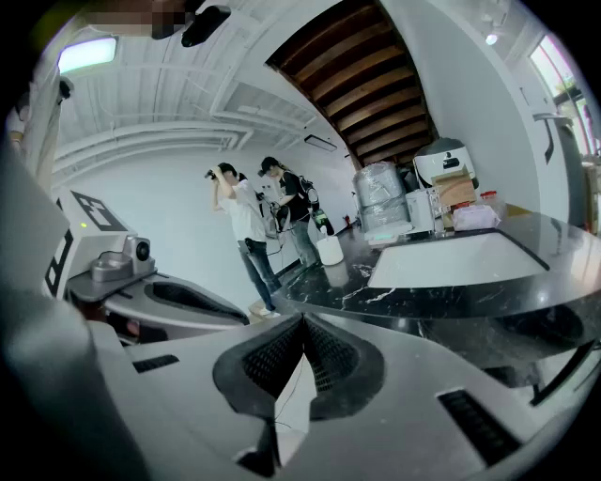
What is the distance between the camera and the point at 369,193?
1486 mm

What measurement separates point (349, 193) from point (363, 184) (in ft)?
11.813

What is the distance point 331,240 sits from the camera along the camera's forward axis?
0.523 m

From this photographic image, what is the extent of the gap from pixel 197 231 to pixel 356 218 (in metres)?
4.766

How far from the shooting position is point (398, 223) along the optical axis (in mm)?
1175

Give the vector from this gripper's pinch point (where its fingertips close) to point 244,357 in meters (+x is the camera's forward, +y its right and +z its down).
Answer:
(-0.059, -0.018, -0.003)

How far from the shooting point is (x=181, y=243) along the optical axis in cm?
148.3

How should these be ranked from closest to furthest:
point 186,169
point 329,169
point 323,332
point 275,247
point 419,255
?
point 323,332 → point 419,255 → point 186,169 → point 275,247 → point 329,169

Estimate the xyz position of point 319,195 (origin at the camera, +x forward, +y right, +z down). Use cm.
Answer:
(350.6, 41.3, -115.6)

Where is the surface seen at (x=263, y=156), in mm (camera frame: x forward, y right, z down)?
(2381, -754, -1594)

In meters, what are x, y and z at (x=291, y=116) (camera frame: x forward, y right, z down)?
(2.052, -0.215, -2.247)

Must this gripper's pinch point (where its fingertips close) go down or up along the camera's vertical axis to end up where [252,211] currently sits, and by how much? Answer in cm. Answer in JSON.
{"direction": "up", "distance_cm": 32.2}

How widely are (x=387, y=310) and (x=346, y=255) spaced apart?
0.376 metres

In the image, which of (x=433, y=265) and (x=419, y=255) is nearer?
(x=433, y=265)

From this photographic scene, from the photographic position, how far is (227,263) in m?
1.895

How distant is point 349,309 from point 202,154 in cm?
251.7

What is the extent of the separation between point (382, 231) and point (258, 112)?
213.2 cm

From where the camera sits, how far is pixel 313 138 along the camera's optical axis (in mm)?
2586

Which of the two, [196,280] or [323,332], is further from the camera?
[196,280]

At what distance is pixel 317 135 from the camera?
2.992m

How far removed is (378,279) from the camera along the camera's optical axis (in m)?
0.329

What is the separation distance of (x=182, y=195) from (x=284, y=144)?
2181mm

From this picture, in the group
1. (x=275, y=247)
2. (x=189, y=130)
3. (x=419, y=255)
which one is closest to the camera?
(x=419, y=255)

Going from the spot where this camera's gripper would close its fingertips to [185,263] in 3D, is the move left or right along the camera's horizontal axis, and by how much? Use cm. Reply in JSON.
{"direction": "left", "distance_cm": 151.1}

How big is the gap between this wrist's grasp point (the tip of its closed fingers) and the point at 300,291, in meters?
0.323

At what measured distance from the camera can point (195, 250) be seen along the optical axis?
5.271ft

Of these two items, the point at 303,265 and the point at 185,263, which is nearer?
the point at 185,263
